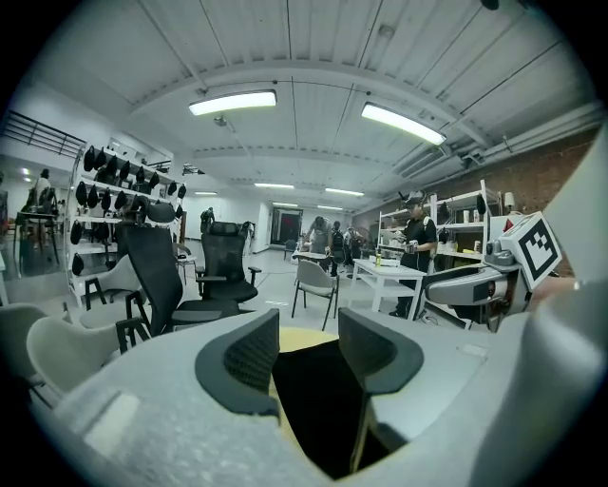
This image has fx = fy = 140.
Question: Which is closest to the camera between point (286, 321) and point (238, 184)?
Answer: point (286, 321)

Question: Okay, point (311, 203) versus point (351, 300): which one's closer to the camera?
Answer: point (351, 300)

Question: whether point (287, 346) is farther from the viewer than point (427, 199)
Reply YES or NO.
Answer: NO

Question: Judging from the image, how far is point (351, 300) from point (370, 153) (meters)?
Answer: 2.78 metres

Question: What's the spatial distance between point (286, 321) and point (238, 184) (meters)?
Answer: 4.27 metres

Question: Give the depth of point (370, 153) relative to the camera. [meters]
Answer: 2.53 metres

